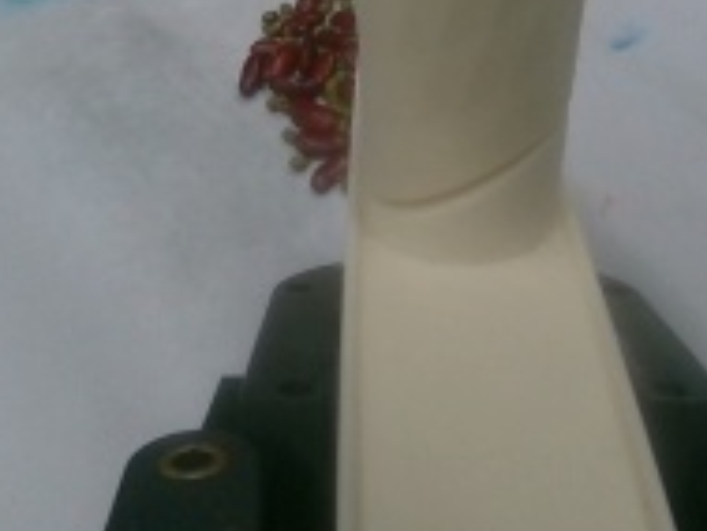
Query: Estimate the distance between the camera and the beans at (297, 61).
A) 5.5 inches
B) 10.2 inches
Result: B) 10.2 inches
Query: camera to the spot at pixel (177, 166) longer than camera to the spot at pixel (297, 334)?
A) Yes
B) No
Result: A) Yes
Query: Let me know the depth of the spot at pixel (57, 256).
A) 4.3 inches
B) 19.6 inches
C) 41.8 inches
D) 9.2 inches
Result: D) 9.2 inches
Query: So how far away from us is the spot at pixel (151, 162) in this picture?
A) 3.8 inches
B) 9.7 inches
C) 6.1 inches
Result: B) 9.7 inches
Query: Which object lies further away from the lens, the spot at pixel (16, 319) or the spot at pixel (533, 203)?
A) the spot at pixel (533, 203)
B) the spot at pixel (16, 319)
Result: B) the spot at pixel (16, 319)
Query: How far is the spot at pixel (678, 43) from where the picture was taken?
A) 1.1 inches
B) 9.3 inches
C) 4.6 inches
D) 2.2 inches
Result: B) 9.3 inches
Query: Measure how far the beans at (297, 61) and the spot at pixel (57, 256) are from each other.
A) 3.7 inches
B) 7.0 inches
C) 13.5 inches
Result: A) 3.7 inches
